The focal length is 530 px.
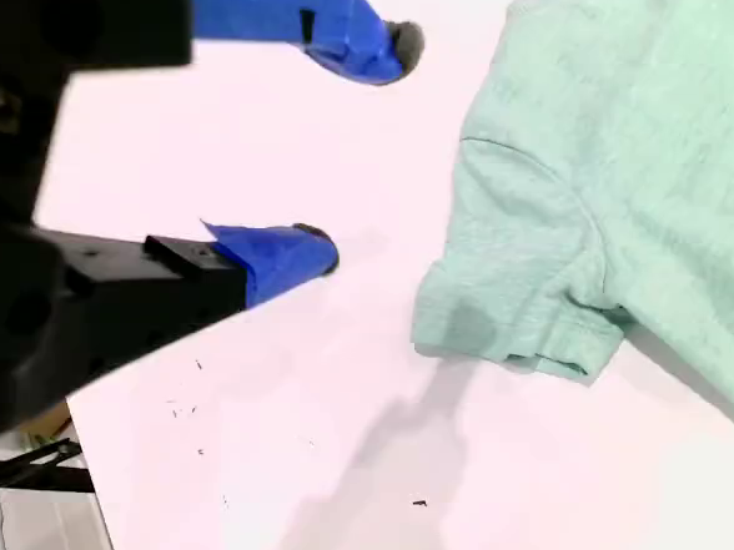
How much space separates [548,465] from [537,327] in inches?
1.69

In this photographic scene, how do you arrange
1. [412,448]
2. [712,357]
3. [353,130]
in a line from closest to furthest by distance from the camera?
[712,357]
[412,448]
[353,130]

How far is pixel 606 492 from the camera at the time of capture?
0.465ft

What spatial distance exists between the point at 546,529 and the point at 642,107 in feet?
0.450

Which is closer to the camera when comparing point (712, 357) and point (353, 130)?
point (712, 357)

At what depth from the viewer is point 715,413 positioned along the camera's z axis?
0.429 ft

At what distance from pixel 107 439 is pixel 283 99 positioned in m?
0.225

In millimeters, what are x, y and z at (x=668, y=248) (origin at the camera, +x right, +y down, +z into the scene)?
(83, -8, 146)

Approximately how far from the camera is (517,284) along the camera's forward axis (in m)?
0.169

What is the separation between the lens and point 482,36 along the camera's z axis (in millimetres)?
217

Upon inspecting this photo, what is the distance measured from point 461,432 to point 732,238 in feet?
0.323

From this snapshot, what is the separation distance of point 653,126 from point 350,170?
5.05 inches

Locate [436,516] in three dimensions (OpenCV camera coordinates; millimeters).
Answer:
(22, 83, 170)

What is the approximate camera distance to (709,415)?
132 millimetres

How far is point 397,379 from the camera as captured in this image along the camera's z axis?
0.641ft

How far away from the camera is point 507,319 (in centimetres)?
16.7

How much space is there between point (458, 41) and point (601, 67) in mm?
73

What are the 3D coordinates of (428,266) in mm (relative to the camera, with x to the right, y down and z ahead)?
(23, -4, 199)

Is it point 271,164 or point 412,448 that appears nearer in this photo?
point 412,448

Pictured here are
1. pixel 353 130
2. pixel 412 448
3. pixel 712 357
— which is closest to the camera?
pixel 712 357

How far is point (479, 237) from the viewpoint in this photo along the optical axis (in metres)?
0.183

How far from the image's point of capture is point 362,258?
0.224m

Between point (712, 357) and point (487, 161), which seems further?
point (487, 161)
